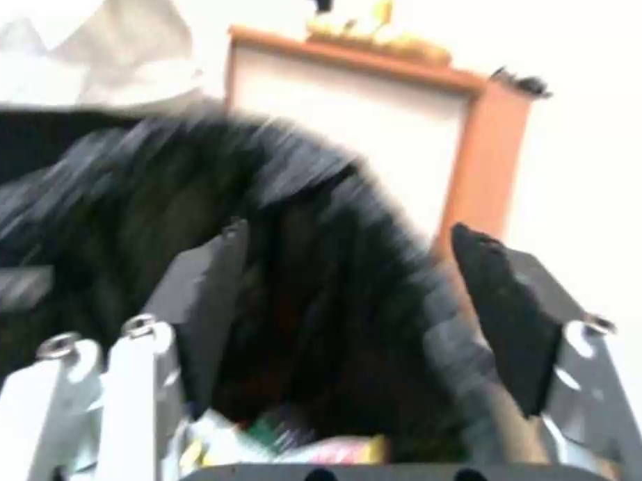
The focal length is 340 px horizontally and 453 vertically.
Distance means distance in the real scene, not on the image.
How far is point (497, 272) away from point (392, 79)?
0.925ft

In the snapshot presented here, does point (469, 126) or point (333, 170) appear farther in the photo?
point (469, 126)

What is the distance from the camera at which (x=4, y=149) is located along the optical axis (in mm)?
394

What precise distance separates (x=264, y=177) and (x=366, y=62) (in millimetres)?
214

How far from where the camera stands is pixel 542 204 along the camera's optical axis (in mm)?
634

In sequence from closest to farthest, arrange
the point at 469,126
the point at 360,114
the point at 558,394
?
the point at 558,394 → the point at 469,126 → the point at 360,114

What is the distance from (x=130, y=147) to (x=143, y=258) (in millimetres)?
54

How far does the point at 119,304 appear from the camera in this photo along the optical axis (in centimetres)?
21.6

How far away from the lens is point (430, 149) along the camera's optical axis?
346 mm

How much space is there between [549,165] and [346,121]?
0.450 metres

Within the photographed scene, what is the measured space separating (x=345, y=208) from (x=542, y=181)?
1.930ft

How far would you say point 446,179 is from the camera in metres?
0.341

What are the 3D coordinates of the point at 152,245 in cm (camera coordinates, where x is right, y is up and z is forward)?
(-10.6, -0.2, 21.3)

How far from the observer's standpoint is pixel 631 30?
1.733 feet

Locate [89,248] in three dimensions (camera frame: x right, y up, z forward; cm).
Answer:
(-13.2, -0.3, 19.3)

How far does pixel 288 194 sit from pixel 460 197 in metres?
0.222

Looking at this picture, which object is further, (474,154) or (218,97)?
(218,97)

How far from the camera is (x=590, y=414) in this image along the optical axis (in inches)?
3.09

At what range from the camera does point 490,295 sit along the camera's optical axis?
11.5 cm

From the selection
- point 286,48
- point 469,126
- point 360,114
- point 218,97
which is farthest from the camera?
point 218,97

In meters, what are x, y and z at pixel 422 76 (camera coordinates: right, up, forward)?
(0.101, 0.122, 0.332)

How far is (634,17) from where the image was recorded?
1.721ft

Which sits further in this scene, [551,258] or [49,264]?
[551,258]
